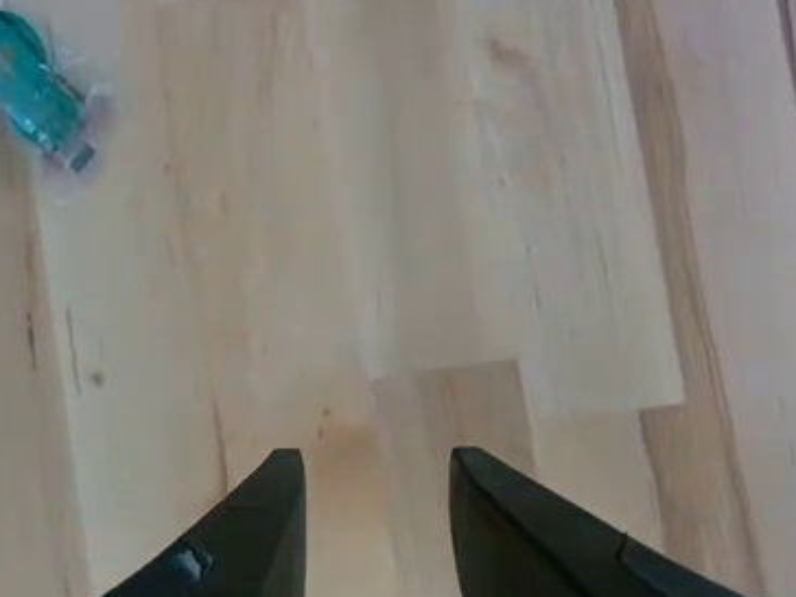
Lining the jaws up with the teal candy at x=12, y=77 requires a translation of 10.2 centimetres left and 6.2 centimetres up.
The along-axis distance from the fingertips to the teal candy at x=12, y=77 works out to 12.5 centimetres.
